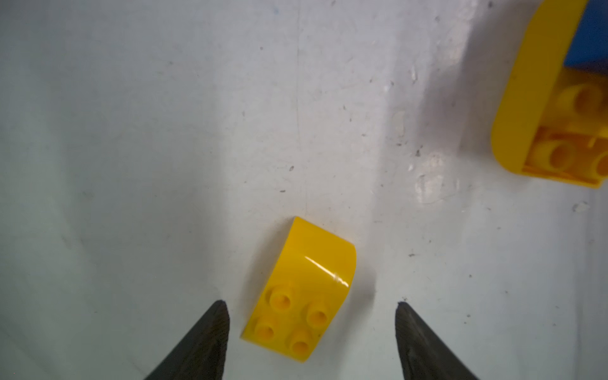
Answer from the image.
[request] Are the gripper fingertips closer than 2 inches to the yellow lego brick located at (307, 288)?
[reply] yes
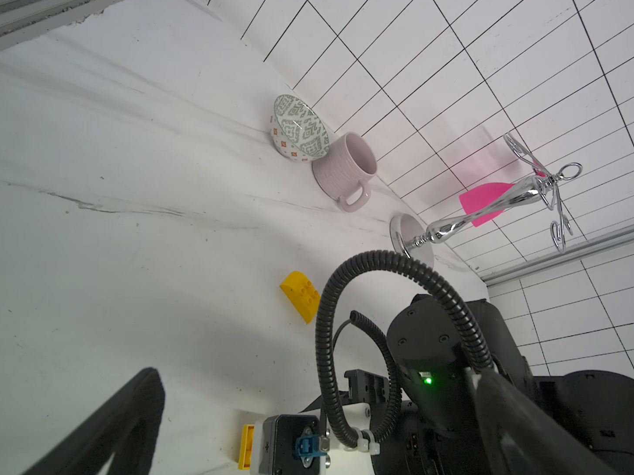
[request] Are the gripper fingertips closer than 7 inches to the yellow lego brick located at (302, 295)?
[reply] no
